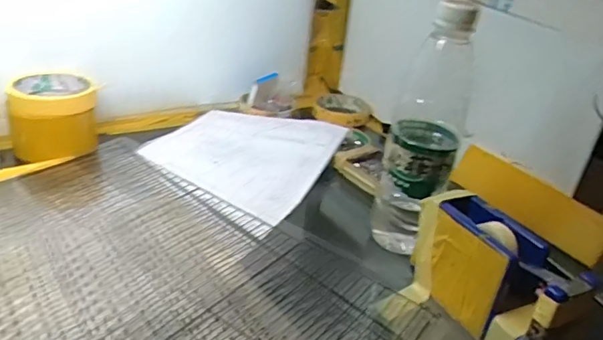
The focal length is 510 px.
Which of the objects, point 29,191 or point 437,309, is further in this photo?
point 29,191

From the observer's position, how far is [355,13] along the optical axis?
2.643 ft

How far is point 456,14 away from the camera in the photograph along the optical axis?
0.401 m

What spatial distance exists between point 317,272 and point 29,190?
305mm

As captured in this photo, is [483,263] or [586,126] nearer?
[483,263]

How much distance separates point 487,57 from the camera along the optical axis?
69.0 centimetres

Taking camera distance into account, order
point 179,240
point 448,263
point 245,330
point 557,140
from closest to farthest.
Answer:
point 245,330, point 448,263, point 179,240, point 557,140

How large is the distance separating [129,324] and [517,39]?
21.53 inches

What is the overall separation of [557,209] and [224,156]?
0.381m

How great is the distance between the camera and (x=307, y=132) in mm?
664

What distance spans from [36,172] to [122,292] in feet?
0.758

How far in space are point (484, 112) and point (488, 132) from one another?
1.12 inches

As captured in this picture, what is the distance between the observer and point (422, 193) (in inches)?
18.04

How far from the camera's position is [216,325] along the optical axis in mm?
379

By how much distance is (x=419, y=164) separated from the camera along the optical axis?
441 mm

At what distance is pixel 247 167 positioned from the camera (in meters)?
0.615

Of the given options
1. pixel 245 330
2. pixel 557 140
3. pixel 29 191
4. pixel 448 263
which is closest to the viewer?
pixel 245 330

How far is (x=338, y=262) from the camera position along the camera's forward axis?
46.9 centimetres

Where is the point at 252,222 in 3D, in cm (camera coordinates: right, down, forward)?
(-4.9, 5.2, 50.7)

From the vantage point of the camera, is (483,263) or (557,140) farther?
(557,140)

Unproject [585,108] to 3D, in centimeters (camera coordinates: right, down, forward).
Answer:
(28.9, -6.3, 52.0)

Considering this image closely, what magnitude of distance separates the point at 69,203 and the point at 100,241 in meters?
0.077

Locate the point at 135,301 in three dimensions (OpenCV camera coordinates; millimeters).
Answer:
(-128, 101, 393)
